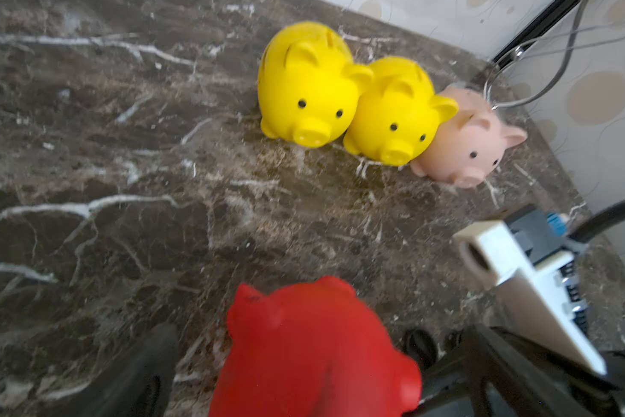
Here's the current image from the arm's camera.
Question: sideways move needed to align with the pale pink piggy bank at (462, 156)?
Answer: 16.4 centimetres right, more or less.

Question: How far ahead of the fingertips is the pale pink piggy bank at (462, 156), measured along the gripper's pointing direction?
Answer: About 23.8 centimetres along the axis.

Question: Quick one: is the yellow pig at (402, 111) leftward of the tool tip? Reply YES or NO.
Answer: NO.

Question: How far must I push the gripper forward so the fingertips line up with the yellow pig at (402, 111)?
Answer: About 22.0 centimetres, forward only.

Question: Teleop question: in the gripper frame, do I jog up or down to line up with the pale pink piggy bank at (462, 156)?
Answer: You'd move down.

